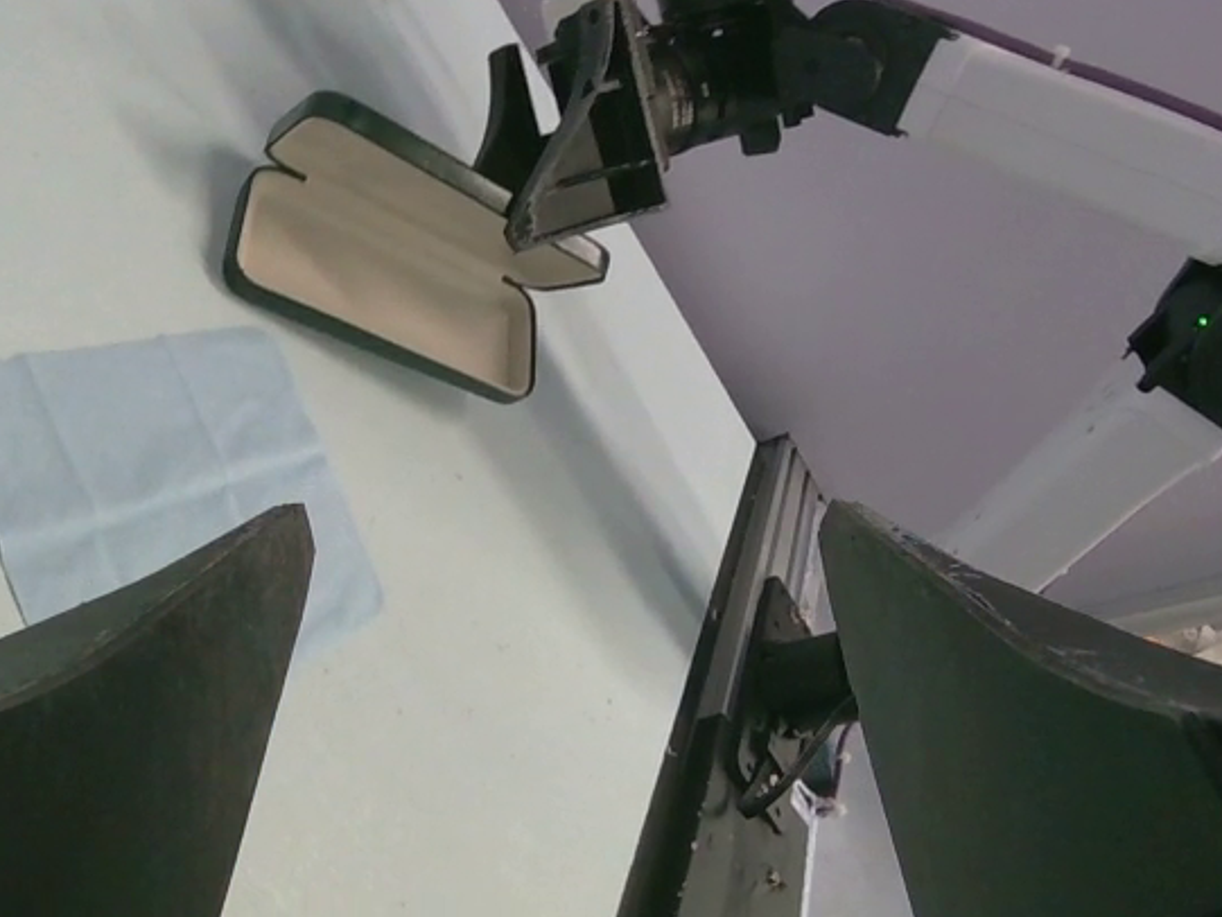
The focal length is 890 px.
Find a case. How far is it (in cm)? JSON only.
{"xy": [367, 238], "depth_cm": 43.3}
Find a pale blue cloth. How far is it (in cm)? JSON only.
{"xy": [109, 459], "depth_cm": 30.0}
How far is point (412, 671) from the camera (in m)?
0.38
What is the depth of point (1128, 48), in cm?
65.8
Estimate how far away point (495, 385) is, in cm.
45.4
